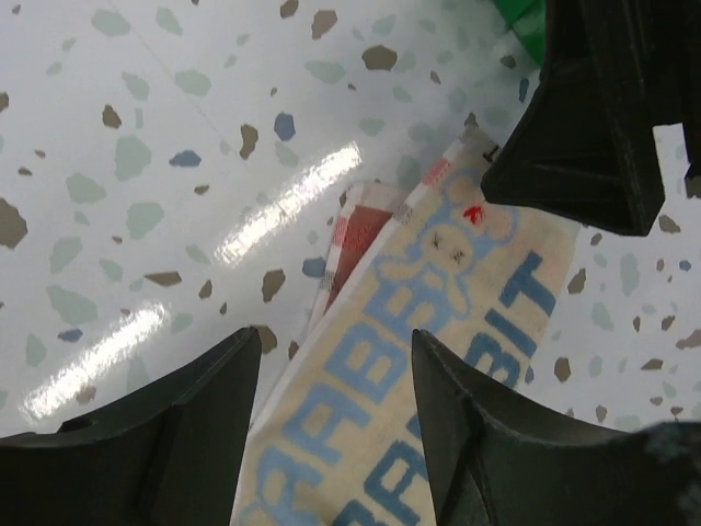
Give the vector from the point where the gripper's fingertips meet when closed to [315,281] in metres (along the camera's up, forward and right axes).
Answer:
(0.016, 0.095, -0.015)

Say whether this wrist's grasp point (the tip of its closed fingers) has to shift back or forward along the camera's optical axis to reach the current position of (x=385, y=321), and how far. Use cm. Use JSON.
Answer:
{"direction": "forward", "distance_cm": 9.1}

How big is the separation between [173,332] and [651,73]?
22.9 centimetres

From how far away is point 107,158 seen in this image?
0.22m

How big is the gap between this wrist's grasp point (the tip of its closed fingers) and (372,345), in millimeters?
95

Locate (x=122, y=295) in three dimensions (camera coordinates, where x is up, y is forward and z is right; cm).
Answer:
(-1.5, 22.3, -12.4)

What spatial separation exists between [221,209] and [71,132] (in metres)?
0.08

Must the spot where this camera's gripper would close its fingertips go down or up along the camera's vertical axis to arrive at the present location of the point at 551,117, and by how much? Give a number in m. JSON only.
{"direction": "up", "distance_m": 0.078}

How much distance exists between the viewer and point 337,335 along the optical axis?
0.791 feet

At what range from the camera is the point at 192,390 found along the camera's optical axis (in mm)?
90

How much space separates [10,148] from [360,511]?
0.872 ft

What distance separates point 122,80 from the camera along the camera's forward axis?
22.3cm

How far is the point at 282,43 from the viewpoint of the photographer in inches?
9.47

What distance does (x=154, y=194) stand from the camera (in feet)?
0.74

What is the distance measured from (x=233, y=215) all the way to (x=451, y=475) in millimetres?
184

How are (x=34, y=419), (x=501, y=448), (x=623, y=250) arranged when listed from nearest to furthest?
(x=501, y=448) → (x=34, y=419) → (x=623, y=250)

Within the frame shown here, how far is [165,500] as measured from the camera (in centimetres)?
7.4

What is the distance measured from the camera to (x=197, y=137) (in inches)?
9.09

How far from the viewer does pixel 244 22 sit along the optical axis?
236 mm

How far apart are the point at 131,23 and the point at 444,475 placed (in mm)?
259

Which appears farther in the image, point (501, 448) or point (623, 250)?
point (623, 250)

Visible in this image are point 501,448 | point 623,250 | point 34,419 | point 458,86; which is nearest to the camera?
point 501,448

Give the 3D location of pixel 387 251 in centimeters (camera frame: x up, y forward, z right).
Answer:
(0.8, 23.6, 1.6)

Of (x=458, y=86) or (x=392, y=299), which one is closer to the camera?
(x=392, y=299)

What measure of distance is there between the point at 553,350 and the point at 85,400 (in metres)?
0.27

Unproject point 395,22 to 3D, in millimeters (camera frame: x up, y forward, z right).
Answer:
(146, 254, 23)

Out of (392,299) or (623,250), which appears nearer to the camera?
(392,299)
